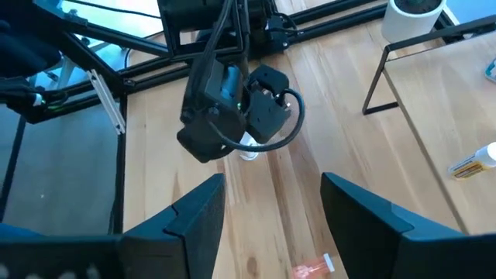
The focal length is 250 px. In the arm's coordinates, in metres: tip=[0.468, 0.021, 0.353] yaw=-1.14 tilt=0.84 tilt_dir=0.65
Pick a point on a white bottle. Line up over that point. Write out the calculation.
White bottle: pixel (479, 162)
Going straight down, the gripper lands at: (308, 242)
Offset right in the image ≈ 0.168 m
Offset up in the image ≈ 0.053 m
Image right, in the arm's axes = (cos(yaw), sin(yaw)) = (cos(-1.14), sin(-1.14)) = (0.418, -0.909)
Image up, in the arm's axes = (-sin(yaw), cos(yaw)) = (0.909, 0.418)
Move = offset right × image right + offset up × image up = 0.168 × (0.418, -0.909) + 0.053 × (0.909, 0.418) = (0.118, -0.131) m
Target = tip + move = (0.468, 0.021) + (0.118, -0.131) = (0.586, -0.110) m
Length of the move = √(0.118² + (-0.131)²) = 0.176 m
Lined up already (within 0.02 m)? 0.176 ≥ 0.02, so no
